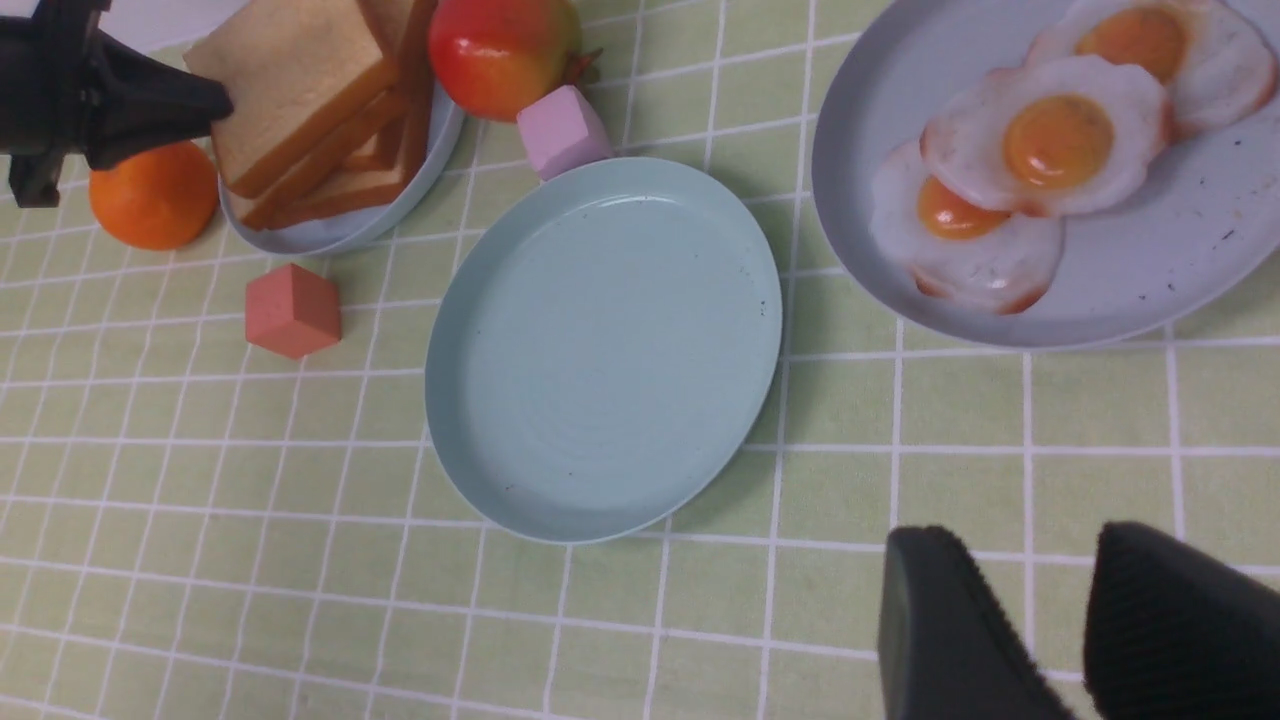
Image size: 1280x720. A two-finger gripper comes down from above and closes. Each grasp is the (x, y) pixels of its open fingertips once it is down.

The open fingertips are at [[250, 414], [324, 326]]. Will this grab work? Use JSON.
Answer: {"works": false, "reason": "finger_hits_object"}

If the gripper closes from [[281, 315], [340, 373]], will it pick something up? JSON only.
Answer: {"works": false, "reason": "blocked"}

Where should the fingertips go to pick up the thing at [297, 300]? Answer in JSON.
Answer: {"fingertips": [[258, 369], [361, 271]]}

